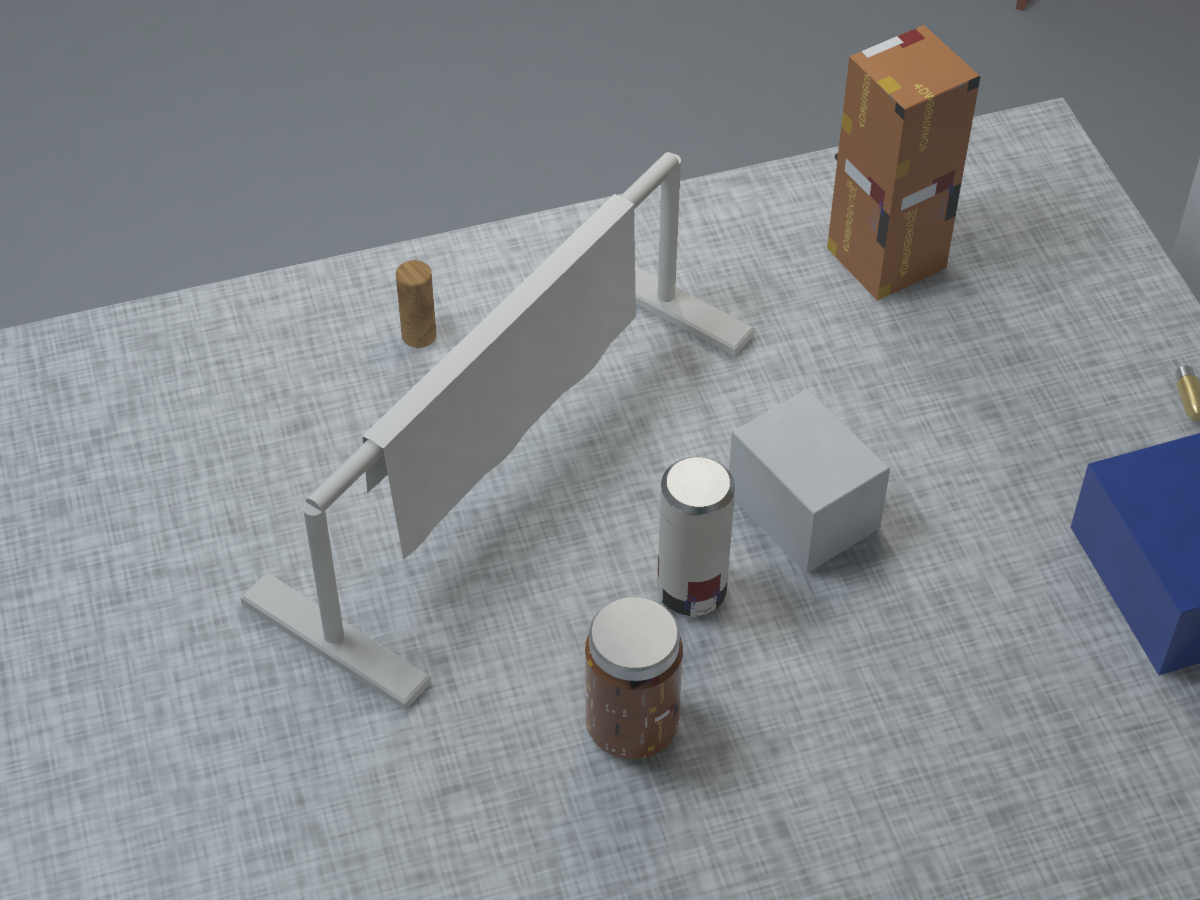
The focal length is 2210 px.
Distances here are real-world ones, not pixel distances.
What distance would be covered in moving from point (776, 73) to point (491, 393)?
173.2 cm

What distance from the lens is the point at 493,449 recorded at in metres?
1.68

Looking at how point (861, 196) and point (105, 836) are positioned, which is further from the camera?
point (861, 196)

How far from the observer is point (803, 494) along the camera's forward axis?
5.398ft

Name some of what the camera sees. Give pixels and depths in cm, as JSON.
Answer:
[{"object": "box", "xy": [807, 480], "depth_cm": 165.4}, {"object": "jar", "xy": [633, 677], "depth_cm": 150.5}]

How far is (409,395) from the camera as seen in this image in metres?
1.57

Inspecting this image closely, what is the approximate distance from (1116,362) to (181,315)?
78.2cm

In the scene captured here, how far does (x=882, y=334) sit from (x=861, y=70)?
0.763ft

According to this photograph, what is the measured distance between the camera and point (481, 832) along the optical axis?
1550mm

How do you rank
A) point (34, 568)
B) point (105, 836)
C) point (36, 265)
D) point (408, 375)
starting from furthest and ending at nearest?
point (36, 265), point (408, 375), point (34, 568), point (105, 836)

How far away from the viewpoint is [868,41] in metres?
3.31

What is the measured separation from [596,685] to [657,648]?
0.05 meters

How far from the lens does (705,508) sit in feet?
5.13

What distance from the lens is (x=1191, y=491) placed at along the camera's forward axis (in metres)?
1.64

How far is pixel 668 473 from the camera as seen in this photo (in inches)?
62.34

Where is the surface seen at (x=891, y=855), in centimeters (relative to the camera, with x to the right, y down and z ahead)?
(20.3, 28.3, 154.0)

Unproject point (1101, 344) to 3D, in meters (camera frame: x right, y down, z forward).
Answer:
(0.418, -0.088, 1.844)

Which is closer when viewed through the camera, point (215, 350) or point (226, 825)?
point (226, 825)
